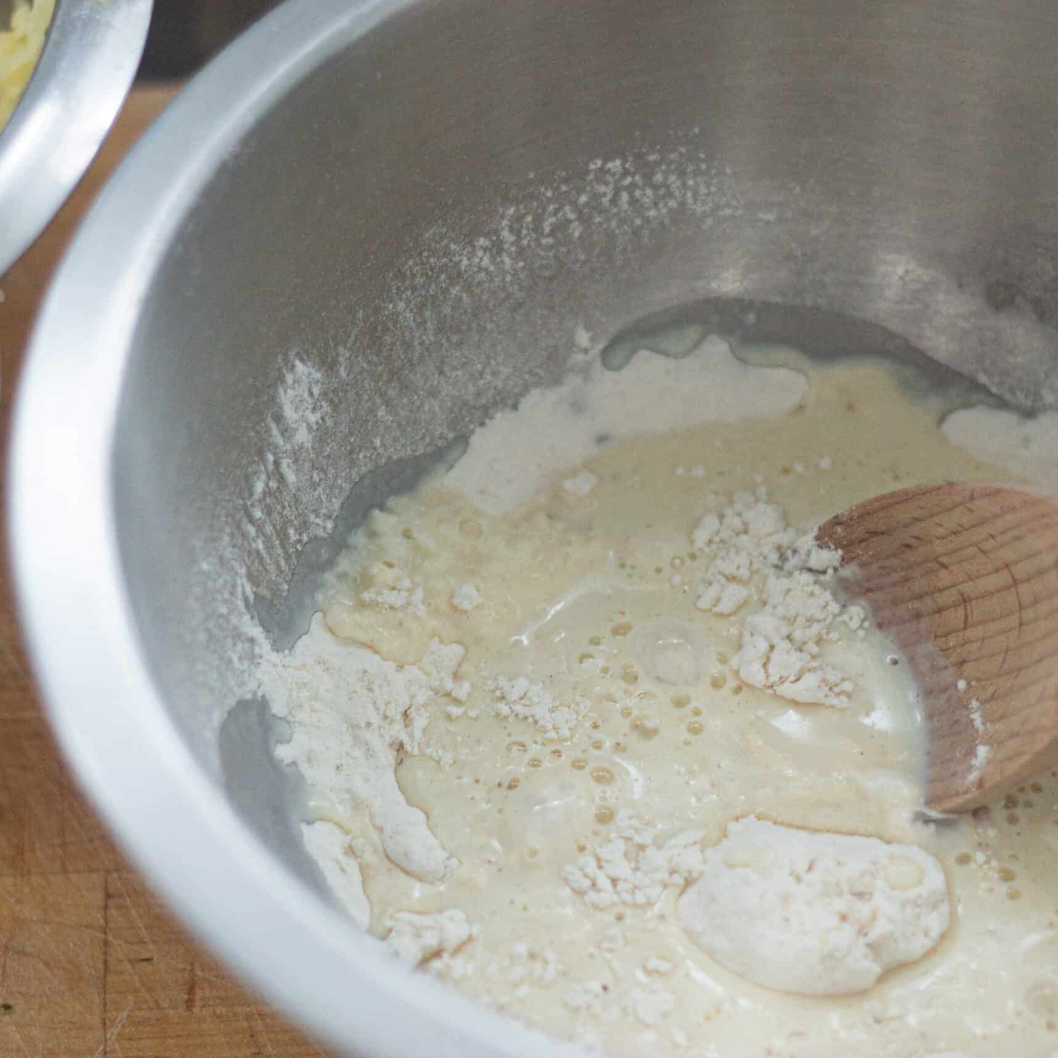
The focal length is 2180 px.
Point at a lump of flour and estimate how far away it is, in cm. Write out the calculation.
Pixel: (815, 906)
Edges: (679, 903), (949, 912)
Span in the image = √((949 - 679)² + (912 - 903)²) = 270 px
Real span ≈ 5.0 cm
Depth = focal length · real span / span in the image = 2180 · 5.0 / 270 = 40.4 cm
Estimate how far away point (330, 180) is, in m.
0.412
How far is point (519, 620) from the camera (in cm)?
44.6
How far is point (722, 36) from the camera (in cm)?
43.6
